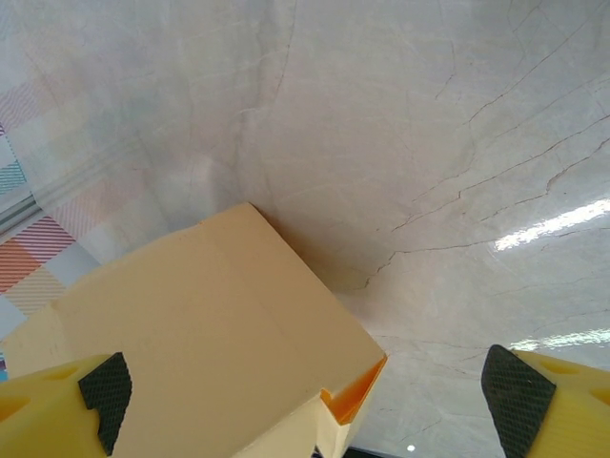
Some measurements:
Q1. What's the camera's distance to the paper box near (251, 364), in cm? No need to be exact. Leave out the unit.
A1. 20

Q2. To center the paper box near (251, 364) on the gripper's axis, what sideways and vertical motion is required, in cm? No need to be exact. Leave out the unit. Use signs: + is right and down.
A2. -3, 8

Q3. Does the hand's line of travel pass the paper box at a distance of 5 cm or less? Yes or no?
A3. no

